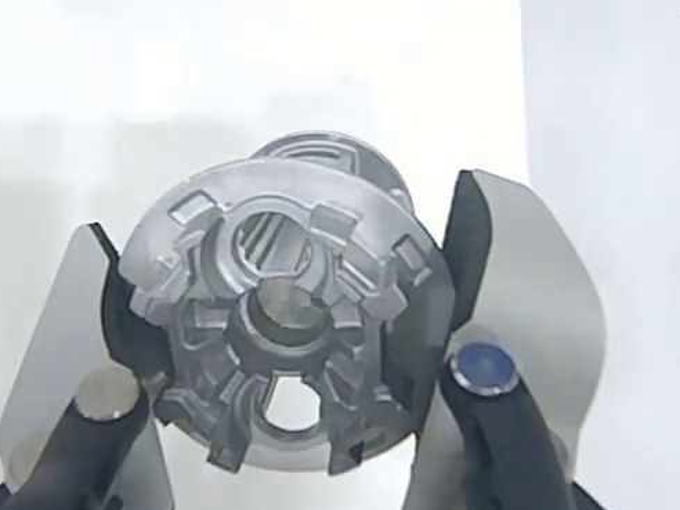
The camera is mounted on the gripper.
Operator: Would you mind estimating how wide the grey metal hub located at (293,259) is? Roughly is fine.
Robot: About 0.05 m.
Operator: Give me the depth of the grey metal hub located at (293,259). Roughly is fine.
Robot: About 0.11 m.
